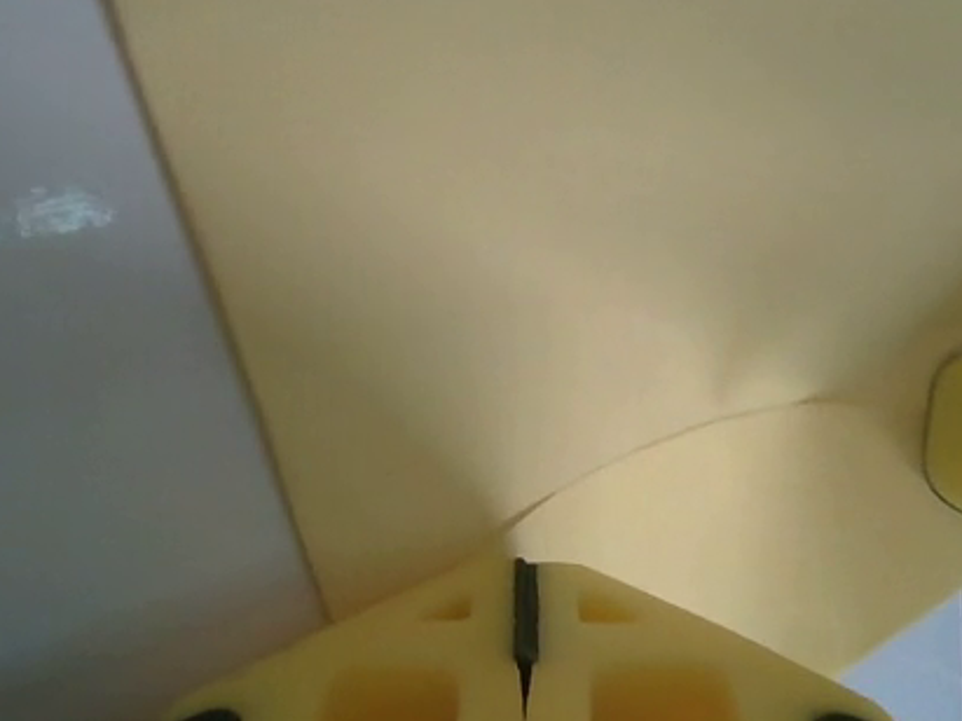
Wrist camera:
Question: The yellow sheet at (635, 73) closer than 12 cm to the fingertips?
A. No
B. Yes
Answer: B.

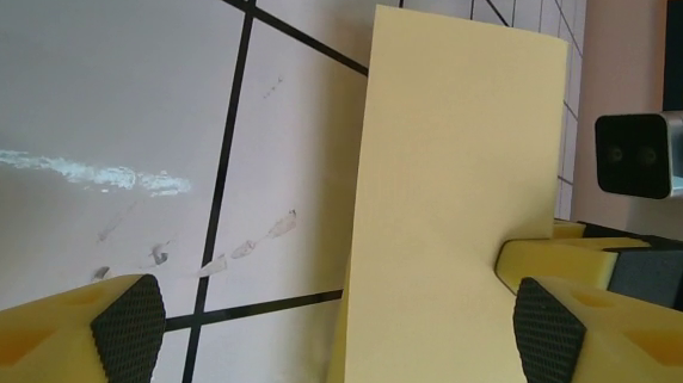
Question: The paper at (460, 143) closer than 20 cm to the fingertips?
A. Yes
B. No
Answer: A.

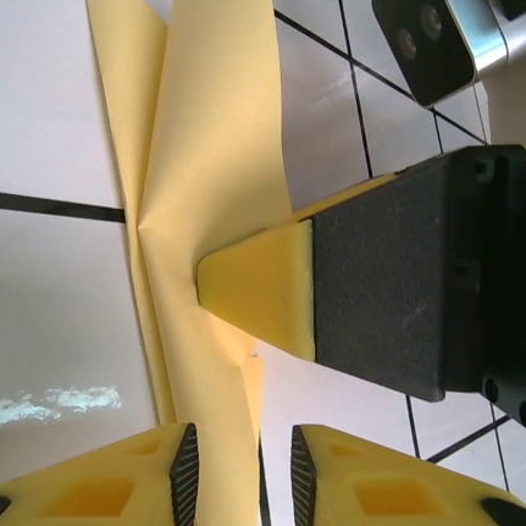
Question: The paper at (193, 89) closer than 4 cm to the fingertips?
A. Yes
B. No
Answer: B.

